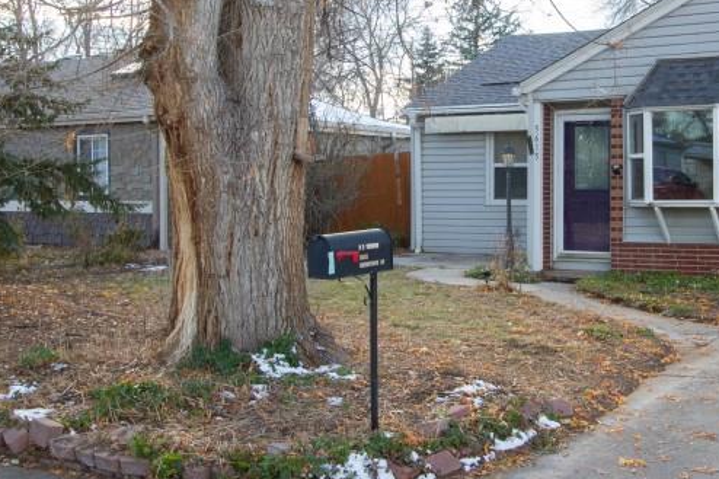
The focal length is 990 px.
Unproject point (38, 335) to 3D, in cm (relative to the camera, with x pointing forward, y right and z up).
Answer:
(940, -282, -85)

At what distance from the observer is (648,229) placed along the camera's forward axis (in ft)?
43.2

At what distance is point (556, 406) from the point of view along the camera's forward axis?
641 cm

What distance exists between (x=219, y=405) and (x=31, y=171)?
20.8ft

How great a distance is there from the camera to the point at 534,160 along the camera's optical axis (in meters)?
14.2

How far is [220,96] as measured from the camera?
6766mm

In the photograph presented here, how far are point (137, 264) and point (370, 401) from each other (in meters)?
11.5

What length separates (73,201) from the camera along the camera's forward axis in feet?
40.3

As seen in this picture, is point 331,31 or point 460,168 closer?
point 331,31

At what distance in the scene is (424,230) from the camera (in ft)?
60.2

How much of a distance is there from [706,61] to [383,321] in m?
6.00

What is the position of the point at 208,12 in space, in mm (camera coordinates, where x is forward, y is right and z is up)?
(6695, -976, 1500)

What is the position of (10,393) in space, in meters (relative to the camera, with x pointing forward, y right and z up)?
(7.13, -2.31, -1.03)

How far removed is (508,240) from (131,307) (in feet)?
18.9

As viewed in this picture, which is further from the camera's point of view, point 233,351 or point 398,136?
point 398,136

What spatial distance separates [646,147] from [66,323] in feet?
24.3

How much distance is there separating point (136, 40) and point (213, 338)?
2144 millimetres

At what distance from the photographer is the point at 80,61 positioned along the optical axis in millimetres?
7777

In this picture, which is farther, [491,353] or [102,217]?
[102,217]

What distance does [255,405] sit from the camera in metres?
6.22

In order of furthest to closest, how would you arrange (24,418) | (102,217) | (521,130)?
(102,217)
(521,130)
(24,418)

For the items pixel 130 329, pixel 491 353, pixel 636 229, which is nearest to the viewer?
pixel 491 353

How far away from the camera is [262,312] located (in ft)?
22.8
